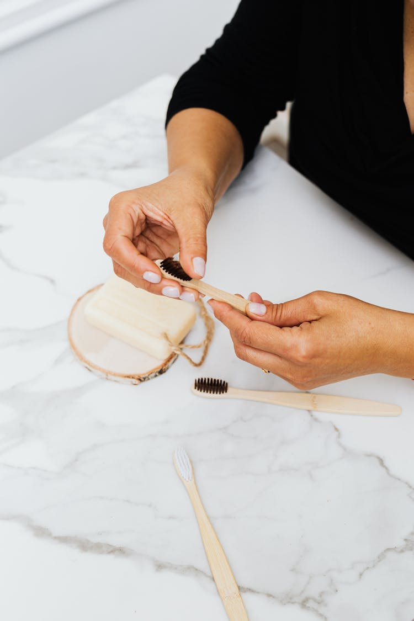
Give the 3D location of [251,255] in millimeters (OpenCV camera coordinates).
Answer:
(73, -90, 761)

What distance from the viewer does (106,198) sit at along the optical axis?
0.83 m

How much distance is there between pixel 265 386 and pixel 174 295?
192 mm

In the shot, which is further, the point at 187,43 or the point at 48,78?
the point at 187,43

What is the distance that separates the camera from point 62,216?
804 millimetres

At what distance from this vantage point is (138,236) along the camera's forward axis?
2.12 feet

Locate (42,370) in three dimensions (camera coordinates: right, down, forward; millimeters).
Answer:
(-226, 82, 643)

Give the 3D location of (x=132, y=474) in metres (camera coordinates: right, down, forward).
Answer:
(-0.09, 0.20, 0.56)

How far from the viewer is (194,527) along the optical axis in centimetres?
53

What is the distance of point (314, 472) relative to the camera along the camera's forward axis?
57 cm

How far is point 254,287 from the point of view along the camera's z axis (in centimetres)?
73

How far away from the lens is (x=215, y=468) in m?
0.57

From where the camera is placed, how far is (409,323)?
22.7 inches

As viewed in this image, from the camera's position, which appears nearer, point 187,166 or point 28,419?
point 28,419

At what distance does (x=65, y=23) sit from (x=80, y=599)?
4.25 feet

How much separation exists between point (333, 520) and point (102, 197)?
2.04ft

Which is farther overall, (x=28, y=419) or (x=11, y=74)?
(x=11, y=74)

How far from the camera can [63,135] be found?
0.91 meters

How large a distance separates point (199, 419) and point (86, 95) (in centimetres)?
123

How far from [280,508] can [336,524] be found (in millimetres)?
66

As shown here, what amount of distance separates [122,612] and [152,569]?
48 mm

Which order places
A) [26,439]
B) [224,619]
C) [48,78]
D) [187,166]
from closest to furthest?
[224,619] < [26,439] < [187,166] < [48,78]

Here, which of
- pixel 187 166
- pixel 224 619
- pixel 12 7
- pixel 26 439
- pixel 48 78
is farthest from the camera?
pixel 48 78
